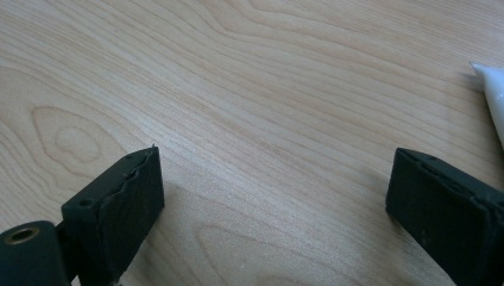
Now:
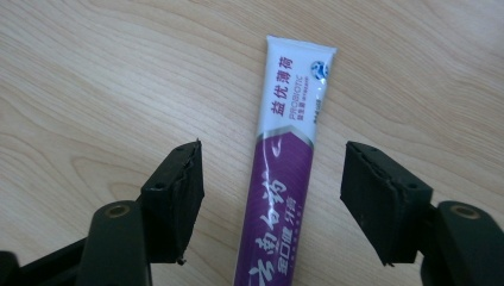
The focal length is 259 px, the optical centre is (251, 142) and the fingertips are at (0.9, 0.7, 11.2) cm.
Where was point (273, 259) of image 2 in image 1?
out of view
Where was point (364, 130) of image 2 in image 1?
out of view
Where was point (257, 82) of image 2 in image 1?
[467, 124]
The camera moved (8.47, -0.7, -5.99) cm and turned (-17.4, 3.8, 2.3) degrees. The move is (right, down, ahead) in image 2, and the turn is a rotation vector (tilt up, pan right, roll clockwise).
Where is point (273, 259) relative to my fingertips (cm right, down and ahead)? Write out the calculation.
Match in image 1: out of view, so can't triangulate
Estimated depth: about 13.8 cm
Right of the camera = (x - centre x) * depth / focal length = (273 - 251) * 13.8 / 259 = 1.2 cm
Down from the camera = (y - centre y) * depth / focal length = (259 - 142) * 13.8 / 259 = 6.2 cm
From the fingertips = (right, down, depth) - fingertips = (1.2, 6.2, 13.8) - (0.9, 0.7, 11.2) = (0.3, 5.5, 2.6) cm
Is that point where the fingertips would close? no
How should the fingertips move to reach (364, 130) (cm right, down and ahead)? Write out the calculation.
Match in image 1: out of view, so can't triangulate
Estimated depth: about 17.2 cm
Right of the camera = (x - centre x) * depth / focal length = (364 - 251) * 17.2 / 259 = 7.5 cm
Down from the camera = (y - centre y) * depth / focal length = (130 - 142) * 17.2 / 259 = -0.8 cm
From the fingertips = (right, down, depth) - fingertips = (7.5, -0.8, 17.2) - (0.9, 0.7, 11.2) = (6.6, -1.5, 6.0) cm
Is that point where the fingertips would close? no
